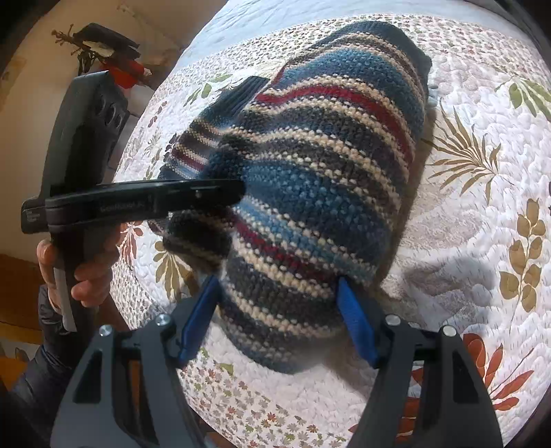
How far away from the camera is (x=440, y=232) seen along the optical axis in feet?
0.429

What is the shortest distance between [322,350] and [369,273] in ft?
0.206

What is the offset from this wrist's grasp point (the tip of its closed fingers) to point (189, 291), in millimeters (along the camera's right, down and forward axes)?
(-121, 53, 136)

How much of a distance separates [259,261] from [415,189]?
14.1 cm

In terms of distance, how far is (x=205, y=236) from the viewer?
0.161 meters

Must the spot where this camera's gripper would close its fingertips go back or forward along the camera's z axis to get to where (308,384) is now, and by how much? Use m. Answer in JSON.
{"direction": "forward", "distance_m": 0.034}

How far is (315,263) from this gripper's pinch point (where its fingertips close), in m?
0.034

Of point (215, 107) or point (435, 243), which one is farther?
point (215, 107)

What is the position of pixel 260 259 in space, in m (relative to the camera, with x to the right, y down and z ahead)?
(-0.009, 0.018, 0.112)

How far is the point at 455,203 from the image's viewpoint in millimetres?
126

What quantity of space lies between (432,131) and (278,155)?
0.509ft

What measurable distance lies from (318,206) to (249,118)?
4.11 inches

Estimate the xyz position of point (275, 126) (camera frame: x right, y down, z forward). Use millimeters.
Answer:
(-1, -68, 132)

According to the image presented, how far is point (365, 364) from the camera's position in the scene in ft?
0.460

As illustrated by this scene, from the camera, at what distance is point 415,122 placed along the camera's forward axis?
0.373ft

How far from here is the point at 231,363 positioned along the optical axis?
21.6cm

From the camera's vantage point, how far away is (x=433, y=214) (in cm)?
13.7

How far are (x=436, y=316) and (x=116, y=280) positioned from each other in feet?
2.073

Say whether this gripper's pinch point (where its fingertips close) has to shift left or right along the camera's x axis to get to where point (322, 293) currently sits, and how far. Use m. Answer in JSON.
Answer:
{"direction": "right", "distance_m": 0.024}

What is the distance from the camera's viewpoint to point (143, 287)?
0.343 metres

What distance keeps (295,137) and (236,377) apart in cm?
26.3

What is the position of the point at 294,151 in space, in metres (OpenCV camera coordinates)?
(0.010, -0.042, 0.112)

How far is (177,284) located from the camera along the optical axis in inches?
11.20

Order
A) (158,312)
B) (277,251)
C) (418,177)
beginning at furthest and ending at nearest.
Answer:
(158,312) > (418,177) > (277,251)

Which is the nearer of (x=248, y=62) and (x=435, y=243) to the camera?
(x=435, y=243)

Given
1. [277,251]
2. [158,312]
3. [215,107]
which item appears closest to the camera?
[277,251]

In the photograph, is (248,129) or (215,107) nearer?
(248,129)
